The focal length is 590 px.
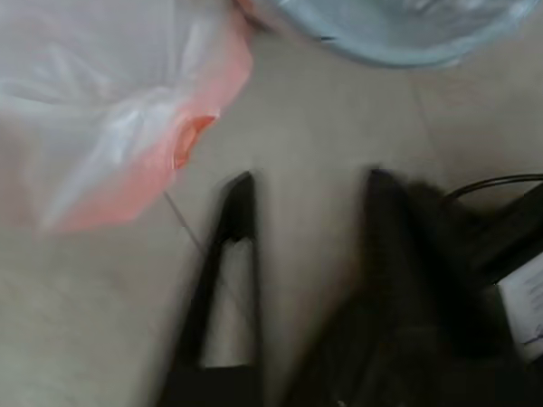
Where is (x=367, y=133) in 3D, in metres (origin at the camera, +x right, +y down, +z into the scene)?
(0.108, -0.080, 0.689)

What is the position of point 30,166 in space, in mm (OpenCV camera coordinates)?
(-117, -17, 285)

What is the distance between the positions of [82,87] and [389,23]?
0.660ft

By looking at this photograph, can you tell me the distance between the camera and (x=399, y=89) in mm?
692

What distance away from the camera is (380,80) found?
2.220 feet

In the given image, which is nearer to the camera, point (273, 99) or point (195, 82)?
point (195, 82)

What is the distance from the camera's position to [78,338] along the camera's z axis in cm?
60.7

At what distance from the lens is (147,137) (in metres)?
0.277

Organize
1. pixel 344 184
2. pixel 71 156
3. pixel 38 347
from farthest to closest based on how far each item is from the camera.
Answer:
pixel 344 184 > pixel 38 347 > pixel 71 156

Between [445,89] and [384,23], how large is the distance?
35.6cm

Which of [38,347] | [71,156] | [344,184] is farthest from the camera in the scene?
[344,184]

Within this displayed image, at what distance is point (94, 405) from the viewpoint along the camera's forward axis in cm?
63.2

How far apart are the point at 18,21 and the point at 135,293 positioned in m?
0.363

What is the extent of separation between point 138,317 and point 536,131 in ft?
1.856

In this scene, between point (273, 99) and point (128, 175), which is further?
point (273, 99)

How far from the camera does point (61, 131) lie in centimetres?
28.1

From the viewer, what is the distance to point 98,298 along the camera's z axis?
60.8 cm

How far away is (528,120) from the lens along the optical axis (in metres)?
0.790

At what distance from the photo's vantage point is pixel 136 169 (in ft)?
0.897

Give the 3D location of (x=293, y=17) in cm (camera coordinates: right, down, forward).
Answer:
(1.1, -9.8, 31.6)

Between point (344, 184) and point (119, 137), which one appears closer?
point (119, 137)

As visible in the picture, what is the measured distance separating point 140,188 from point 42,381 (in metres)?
0.413

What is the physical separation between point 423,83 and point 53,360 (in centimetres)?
51.1
